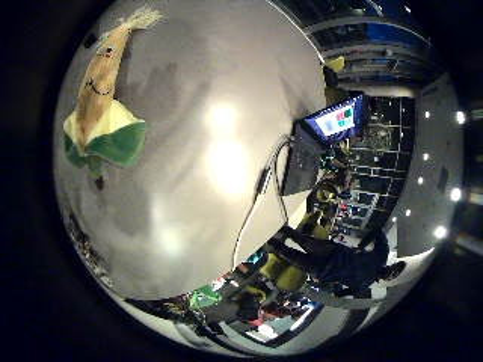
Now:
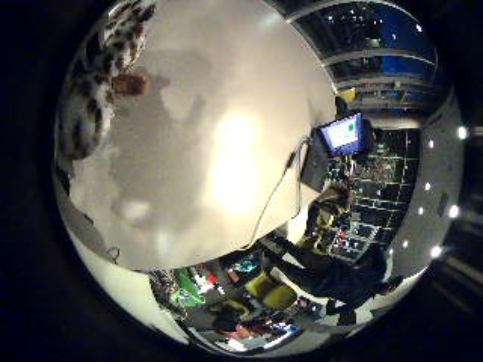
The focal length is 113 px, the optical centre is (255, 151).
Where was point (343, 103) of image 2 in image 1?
[332, 72]
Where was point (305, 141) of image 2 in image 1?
[285, 142]
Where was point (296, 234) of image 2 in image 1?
[297, 217]
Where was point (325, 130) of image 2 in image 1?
[312, 120]
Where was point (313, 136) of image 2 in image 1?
[295, 132]
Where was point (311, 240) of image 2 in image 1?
[314, 216]
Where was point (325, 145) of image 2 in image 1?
[313, 136]
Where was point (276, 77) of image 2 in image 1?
[216, 62]
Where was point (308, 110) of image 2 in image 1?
[286, 97]
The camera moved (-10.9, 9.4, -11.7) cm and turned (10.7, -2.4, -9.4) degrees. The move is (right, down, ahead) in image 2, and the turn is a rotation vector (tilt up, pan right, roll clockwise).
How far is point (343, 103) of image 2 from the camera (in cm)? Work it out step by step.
Same point in image 1: (332, 72)
Lens distortion: too large to triangulate
Depth: about 158.6 cm
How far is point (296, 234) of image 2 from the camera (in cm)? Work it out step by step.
Same point in image 1: (297, 217)
Lens distortion: too large to triangulate
Depth: about 122.9 cm
